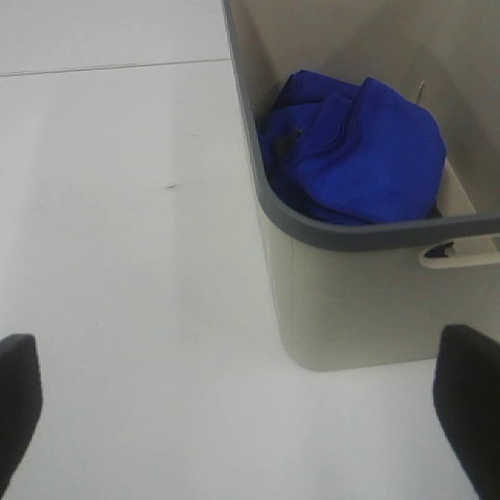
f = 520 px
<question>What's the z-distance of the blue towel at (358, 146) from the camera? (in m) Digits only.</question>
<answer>0.482</answer>
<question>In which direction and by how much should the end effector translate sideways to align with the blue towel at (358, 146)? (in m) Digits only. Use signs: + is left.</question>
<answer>-0.124</answer>
